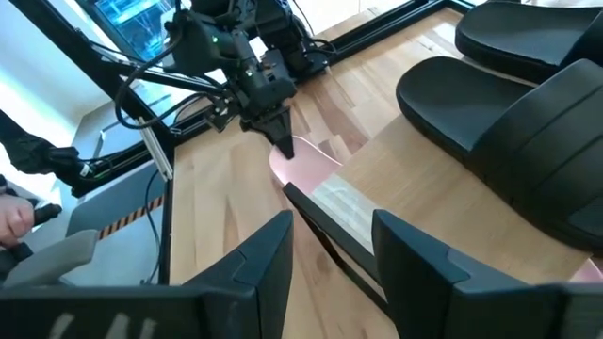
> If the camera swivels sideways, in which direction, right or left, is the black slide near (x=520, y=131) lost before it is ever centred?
Left.
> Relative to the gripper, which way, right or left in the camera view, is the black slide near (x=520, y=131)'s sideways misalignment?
Right.
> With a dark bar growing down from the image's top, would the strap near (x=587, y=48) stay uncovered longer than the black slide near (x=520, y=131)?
No.
